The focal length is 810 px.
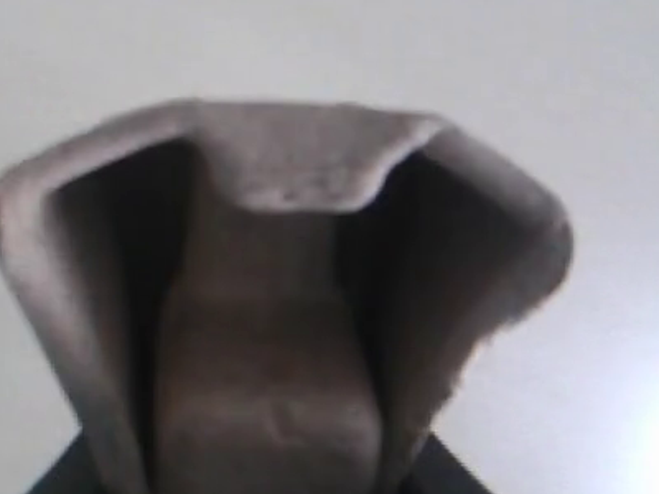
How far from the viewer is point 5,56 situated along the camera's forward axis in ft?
0.565

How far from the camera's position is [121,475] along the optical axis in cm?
8.2

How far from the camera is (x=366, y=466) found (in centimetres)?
8.6

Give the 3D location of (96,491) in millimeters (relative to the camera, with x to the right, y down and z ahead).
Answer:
(-23, 25, 81)

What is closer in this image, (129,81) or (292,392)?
(292,392)

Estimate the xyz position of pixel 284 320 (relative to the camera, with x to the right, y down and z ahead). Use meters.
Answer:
(-0.005, 0.008, 0.093)

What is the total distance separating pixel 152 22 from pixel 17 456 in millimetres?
112

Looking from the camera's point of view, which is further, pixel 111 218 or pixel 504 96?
pixel 504 96

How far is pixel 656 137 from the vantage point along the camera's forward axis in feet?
0.869

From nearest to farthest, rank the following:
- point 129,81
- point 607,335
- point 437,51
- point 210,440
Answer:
point 210,440 → point 129,81 → point 437,51 → point 607,335

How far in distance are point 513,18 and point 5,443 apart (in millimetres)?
174

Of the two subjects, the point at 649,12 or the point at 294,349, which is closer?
the point at 294,349

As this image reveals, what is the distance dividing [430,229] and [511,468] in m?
0.200

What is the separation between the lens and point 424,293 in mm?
94

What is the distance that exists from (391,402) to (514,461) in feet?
0.646

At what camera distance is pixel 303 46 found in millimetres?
203

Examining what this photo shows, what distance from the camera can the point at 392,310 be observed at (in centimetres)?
9.9

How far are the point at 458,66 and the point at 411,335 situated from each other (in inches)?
5.73

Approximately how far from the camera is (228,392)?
0.082m

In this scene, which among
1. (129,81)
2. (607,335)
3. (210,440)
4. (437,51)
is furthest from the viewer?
(607,335)

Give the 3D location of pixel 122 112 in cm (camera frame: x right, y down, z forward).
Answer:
(-4.9, -3.2, 18.8)

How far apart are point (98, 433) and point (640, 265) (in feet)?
0.763

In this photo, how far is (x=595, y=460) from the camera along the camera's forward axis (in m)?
0.292
